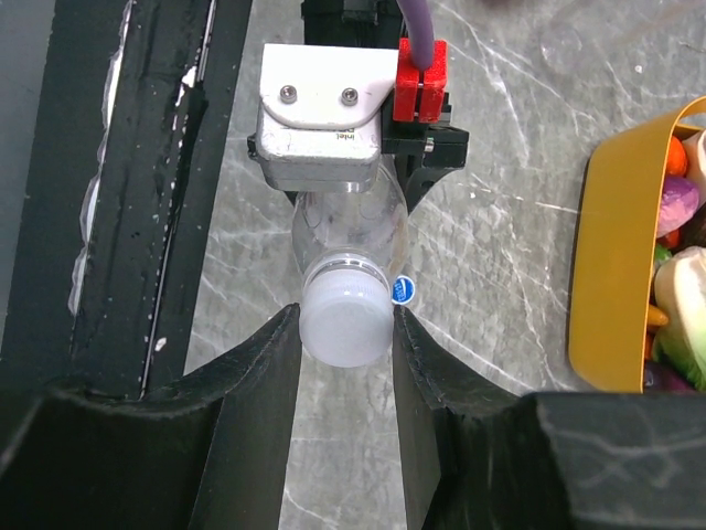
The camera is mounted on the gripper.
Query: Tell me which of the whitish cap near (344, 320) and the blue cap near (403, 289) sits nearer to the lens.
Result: the whitish cap
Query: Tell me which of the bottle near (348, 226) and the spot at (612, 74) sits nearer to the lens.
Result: the bottle near (348, 226)
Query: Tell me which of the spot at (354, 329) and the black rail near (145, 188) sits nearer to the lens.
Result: the spot at (354, 329)
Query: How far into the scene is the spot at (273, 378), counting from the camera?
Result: around 10.0 cm
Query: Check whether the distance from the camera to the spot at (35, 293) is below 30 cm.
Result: no
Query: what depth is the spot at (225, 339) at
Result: around 41.3 cm
